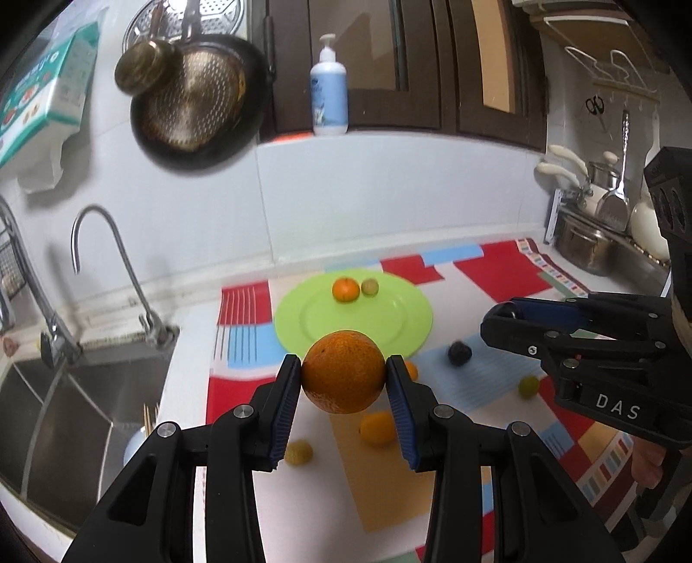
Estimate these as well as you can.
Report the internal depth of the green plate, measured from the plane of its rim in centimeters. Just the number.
1.5

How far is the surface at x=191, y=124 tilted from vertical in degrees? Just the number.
4

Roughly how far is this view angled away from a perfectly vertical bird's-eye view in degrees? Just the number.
58

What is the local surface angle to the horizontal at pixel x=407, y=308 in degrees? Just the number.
17

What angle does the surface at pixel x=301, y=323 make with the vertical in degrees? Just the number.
68

